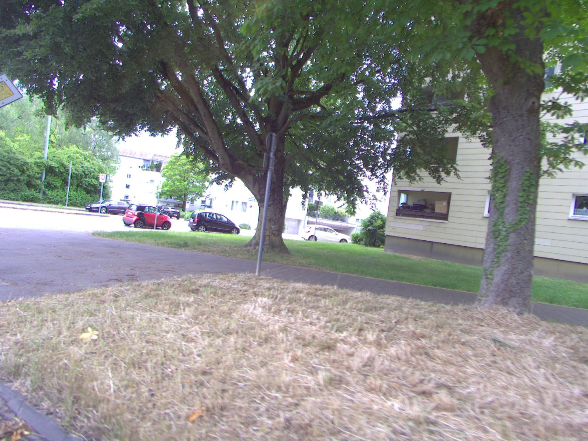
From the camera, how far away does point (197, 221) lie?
84.9 ft

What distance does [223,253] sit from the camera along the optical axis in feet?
38.6

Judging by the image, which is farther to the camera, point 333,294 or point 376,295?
point 376,295

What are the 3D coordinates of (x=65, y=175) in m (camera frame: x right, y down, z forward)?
(-22.35, -4.20, 35.66)

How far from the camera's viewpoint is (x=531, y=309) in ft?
16.4

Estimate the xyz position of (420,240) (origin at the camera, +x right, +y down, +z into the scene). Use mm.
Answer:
(6426, 989, 18381)

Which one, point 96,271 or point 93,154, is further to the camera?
point 93,154

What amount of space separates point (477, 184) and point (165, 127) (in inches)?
538

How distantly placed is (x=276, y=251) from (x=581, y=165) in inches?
342

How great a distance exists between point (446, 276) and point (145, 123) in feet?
39.3

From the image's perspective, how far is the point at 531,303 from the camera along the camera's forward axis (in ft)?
16.5

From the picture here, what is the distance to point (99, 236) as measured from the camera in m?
13.5

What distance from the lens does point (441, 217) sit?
17809 mm

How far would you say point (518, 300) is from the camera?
4.95 meters

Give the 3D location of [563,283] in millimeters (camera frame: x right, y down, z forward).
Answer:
(9263, 2101, 12390)

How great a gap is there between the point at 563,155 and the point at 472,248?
12.9 m

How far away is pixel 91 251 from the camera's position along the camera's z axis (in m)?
9.65

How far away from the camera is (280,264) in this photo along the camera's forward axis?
10591mm

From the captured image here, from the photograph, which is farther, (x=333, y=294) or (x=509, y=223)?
(x=333, y=294)

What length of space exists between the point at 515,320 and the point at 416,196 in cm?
1642

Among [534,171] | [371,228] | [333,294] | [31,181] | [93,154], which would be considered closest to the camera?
[534,171]

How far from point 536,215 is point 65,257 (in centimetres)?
925

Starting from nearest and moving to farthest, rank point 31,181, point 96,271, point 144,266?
point 96,271 → point 144,266 → point 31,181
